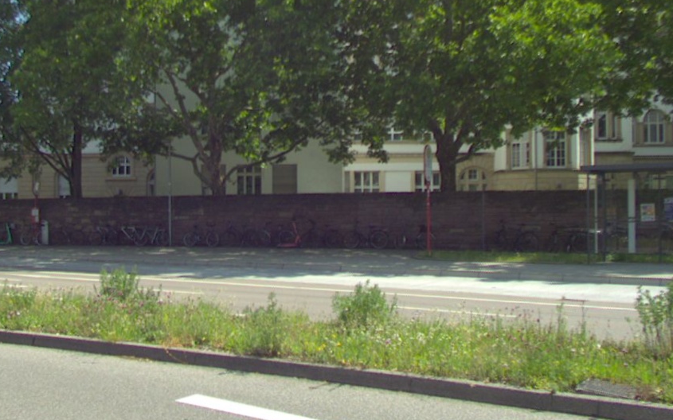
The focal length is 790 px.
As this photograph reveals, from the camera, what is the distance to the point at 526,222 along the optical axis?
101 feet

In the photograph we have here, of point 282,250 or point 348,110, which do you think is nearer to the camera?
point 282,250

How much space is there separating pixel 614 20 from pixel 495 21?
23.3 feet

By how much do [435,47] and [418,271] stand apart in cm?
998

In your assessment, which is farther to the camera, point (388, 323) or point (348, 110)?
point (348, 110)

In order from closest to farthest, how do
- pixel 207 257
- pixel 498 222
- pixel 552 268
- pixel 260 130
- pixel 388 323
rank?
pixel 388 323 → pixel 552 268 → pixel 207 257 → pixel 498 222 → pixel 260 130

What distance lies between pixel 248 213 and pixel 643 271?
55.8 feet

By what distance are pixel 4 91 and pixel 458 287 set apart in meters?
22.9

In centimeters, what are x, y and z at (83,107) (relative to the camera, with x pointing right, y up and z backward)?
(-1098, 434, -3333)

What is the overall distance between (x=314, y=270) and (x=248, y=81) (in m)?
7.10

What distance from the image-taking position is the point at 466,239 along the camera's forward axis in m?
31.4

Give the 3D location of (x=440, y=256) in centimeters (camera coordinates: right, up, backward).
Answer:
(315, -141, -2605)

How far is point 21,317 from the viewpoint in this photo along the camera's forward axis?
8.76m

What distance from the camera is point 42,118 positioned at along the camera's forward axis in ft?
94.7

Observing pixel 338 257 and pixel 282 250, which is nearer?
pixel 338 257

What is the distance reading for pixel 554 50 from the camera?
24088 mm

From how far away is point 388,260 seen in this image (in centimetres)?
2583

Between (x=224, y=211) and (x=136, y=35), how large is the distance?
10.2 metres

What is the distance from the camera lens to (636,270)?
20578 mm

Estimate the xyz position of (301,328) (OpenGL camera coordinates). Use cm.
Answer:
(-39, -121, -851)

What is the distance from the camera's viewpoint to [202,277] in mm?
22400

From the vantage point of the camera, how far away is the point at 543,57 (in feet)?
78.9

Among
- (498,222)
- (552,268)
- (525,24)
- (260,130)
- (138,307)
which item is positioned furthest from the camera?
(260,130)
